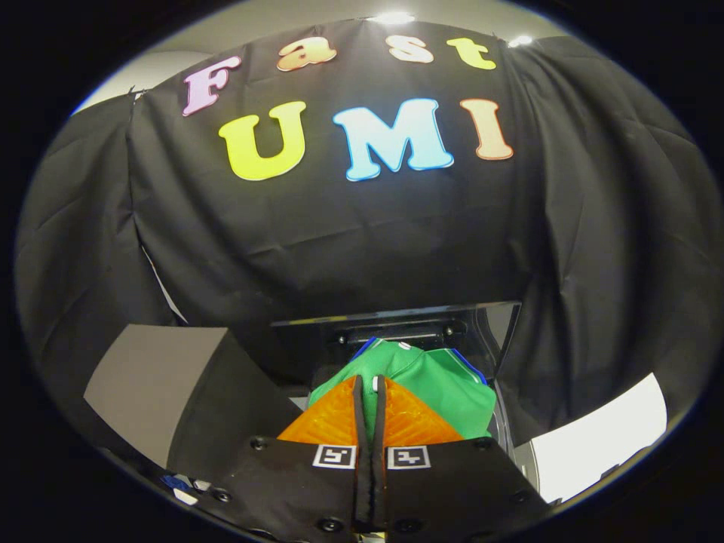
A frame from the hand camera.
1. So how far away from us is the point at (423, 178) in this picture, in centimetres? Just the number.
74.7
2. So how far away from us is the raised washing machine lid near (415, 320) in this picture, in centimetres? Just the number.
32.1
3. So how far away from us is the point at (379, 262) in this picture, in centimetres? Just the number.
85.9
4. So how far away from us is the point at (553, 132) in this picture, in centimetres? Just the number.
52.5
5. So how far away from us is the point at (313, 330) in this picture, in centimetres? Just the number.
34.0
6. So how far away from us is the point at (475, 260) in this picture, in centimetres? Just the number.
88.0
